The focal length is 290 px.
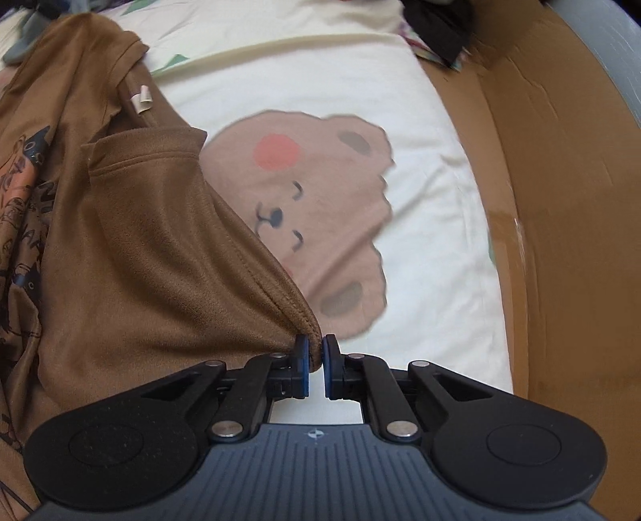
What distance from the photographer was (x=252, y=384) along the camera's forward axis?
0.074 meters

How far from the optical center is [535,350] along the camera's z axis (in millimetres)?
272

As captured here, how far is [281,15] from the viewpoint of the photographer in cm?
27.2

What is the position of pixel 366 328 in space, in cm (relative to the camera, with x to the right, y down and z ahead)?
(3.8, 4.7, 22.3)

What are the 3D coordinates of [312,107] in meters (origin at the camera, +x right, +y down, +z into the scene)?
(-0.004, -0.152, 0.254)

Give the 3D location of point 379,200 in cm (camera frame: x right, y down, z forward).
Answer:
(5.4, -5.8, 24.7)

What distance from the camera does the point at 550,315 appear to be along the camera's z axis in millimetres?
262

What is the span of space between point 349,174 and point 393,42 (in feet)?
0.810

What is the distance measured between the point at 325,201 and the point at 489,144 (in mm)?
299

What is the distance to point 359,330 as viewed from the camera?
0.221m

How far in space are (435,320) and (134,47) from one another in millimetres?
378

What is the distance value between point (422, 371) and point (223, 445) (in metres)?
0.060

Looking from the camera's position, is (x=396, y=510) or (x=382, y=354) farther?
(x=382, y=354)

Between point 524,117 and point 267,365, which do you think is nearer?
point 267,365

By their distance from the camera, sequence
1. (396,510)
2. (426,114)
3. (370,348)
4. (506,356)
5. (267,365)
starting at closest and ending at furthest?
(396,510) → (267,365) → (370,348) → (506,356) → (426,114)

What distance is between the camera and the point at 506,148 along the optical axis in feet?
1.147

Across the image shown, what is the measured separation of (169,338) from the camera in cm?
13.5

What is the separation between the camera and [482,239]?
0.893 ft

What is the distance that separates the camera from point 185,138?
0.517 feet

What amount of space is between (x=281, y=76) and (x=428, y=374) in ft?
0.961

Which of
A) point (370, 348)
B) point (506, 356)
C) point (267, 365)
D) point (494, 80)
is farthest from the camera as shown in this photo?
point (494, 80)

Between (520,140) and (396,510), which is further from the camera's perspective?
(520,140)

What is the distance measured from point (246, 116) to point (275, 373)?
0.749 ft
